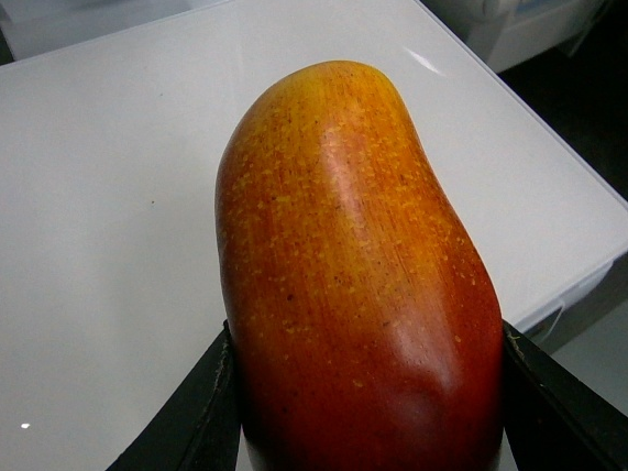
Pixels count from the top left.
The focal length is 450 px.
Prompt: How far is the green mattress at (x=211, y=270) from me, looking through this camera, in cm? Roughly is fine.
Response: Green mattress not visible

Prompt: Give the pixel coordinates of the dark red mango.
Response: (x=359, y=282)

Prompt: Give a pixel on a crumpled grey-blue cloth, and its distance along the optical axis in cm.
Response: No crumpled grey-blue cloth in view

